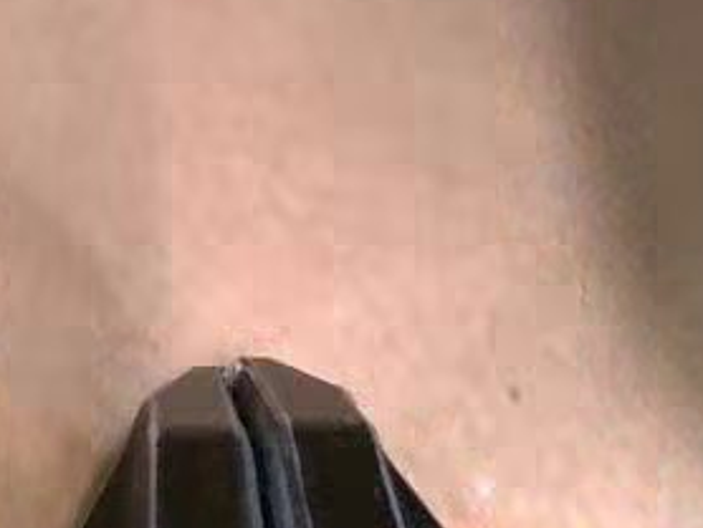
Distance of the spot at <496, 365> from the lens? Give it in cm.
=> Approximately 11.2cm
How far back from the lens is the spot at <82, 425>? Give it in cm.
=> Approximately 9.3cm
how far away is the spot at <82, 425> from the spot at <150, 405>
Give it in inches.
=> Approximately 0.7in
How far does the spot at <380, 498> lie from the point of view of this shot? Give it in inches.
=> Approximately 2.8in
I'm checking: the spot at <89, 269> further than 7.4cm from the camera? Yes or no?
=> Yes
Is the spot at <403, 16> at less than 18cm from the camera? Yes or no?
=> Yes
